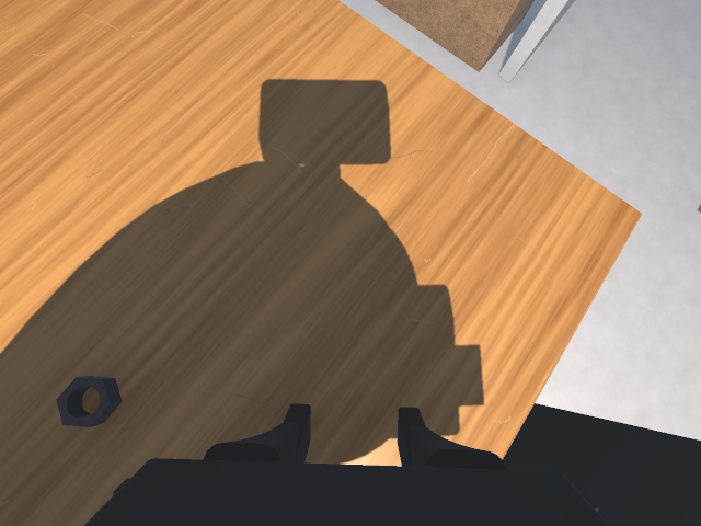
<question>From where the camera sits, does the spot at pixel <595, 127> lie nearer than the nut @ <75, 401>? (Y/N)</question>
<answer>N</answer>
<question>From where the camera sits, does the spot at pixel <515, 214> lie nearer than the spot at pixel <340, 407>? (Y/N)</question>
<answer>N</answer>
<question>From where the camera sits, does the spot at pixel <139, 47> lie nearer than the spot at pixel <661, 67>? (Y/N)</question>
<answer>Y</answer>
